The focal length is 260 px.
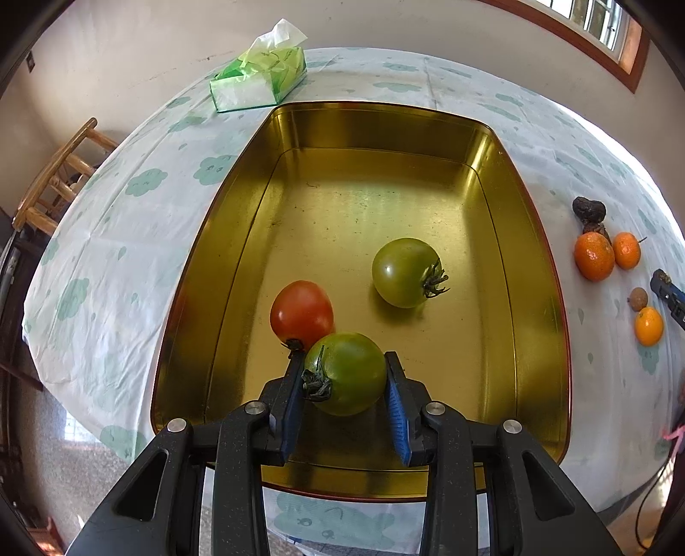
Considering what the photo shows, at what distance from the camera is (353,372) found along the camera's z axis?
0.316 ft

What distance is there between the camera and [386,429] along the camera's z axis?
0.384 feet

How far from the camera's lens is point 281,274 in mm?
156

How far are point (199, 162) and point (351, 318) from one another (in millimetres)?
220

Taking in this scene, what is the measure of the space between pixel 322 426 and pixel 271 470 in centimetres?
3.7

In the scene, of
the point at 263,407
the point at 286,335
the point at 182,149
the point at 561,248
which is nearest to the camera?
the point at 263,407

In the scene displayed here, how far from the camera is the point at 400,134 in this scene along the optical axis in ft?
0.610

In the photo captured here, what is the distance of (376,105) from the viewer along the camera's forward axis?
0.164 m

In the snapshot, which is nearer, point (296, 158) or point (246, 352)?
point (246, 352)

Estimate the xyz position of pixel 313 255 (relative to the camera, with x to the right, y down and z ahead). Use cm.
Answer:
(-1.9, -2.1, 16.1)

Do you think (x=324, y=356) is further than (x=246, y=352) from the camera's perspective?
No

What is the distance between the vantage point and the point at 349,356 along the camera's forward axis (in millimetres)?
99

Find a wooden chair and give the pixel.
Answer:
(56, 180)

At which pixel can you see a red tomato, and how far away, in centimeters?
(302, 310), 11.7 centimeters

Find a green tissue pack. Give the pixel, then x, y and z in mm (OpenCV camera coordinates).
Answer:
(259, 81), at (-101, -249, 230)

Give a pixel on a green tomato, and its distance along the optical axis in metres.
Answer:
(347, 374), 0.096 metres

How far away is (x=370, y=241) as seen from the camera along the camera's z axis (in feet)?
0.543

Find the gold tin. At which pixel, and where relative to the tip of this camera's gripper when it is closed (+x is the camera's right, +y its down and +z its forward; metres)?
(544, 274), offset (0.104, -0.043, -0.023)

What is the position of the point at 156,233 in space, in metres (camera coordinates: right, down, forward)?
(-0.157, -0.047, 0.176)

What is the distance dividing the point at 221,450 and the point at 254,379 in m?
0.076

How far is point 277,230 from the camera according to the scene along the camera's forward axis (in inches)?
6.69

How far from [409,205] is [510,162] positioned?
0.269 ft
